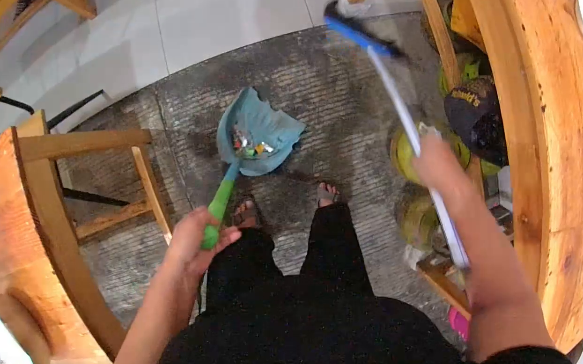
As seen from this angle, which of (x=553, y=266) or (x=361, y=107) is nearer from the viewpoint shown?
(x=553, y=266)

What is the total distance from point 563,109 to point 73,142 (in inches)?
65.47

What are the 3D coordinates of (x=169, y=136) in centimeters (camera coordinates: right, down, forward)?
(-50.0, -18.5, 109.2)

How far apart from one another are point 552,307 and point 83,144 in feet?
5.651

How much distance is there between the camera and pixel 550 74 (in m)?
0.266

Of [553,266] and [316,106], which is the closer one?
[553,266]

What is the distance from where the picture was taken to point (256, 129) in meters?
1.080

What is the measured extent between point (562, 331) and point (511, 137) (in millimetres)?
495

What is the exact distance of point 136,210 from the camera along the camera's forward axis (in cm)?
101.6

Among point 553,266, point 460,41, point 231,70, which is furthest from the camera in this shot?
point 231,70

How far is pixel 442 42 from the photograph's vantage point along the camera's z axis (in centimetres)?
82.6

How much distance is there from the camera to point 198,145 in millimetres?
1092

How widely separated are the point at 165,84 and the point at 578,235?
1355 millimetres

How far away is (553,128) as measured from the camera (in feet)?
0.925

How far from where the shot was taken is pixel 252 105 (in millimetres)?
1067

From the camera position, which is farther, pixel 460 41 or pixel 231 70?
pixel 231 70

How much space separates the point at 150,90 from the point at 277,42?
55.0 cm

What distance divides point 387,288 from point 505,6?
1223 millimetres

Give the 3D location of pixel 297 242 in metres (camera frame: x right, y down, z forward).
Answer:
(0.024, 0.253, 1.187)

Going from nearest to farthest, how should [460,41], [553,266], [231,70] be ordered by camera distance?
[553,266] → [460,41] → [231,70]

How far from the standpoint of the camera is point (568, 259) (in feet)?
1.074

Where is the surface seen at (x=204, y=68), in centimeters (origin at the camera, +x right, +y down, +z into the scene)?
(-35.1, -44.0, 103.7)

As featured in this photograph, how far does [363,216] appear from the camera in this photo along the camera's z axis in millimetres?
1181
